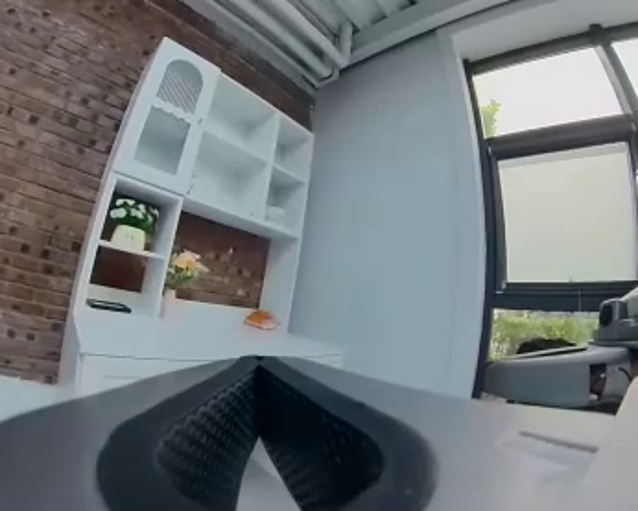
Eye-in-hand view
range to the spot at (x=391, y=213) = 61.8 inches.
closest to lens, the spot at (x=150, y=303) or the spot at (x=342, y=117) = The spot at (x=150, y=303).
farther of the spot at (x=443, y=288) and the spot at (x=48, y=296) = The spot at (x=443, y=288).
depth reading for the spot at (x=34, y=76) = 25.2 inches.
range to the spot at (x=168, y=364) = 24.4 inches.
